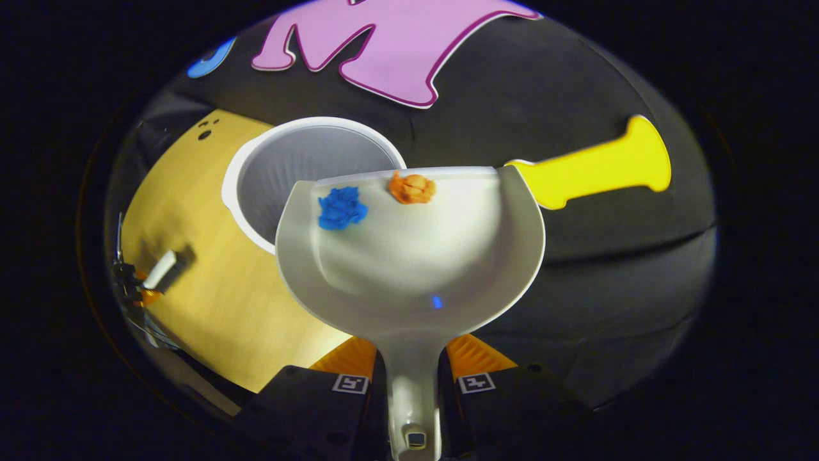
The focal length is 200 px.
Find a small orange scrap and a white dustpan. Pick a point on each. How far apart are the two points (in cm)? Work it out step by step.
Small orange scrap: at (413, 187), depth ≈ 18.0 cm
White dustpan: at (411, 277), depth ≈ 16.9 cm
Offset in the image plane ≈ 8.9 cm
Depth offset = 18.0 - 16.9 = 1.1 cm
Distance = sqrt(offset in the image plane^2 + depth offset^2) = sqrt(8.9^2 + 1.1^2) = 9.0 cm
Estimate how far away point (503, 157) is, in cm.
26.8
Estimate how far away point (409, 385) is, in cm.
7.7
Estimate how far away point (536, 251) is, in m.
0.134
